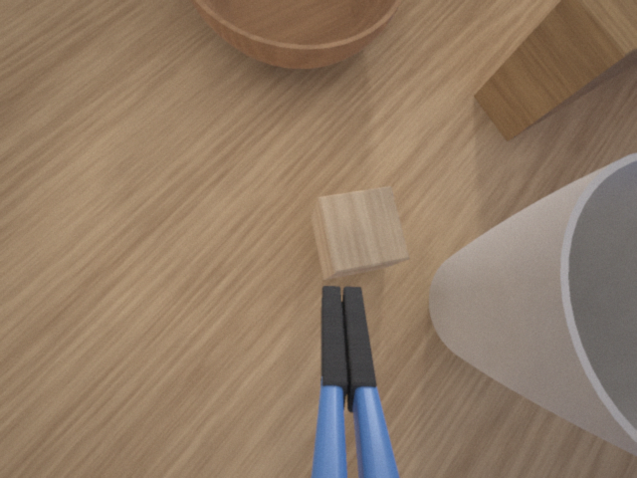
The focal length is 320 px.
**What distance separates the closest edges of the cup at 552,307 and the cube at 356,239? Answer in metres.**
~0.024 m

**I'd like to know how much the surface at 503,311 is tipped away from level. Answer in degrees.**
~85 degrees

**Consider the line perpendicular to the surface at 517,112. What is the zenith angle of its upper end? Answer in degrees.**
~90 degrees

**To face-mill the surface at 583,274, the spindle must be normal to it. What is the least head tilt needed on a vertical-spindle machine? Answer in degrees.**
~82 degrees

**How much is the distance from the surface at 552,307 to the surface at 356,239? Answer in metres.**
~0.083 m

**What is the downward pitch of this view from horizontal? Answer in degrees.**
~76 degrees

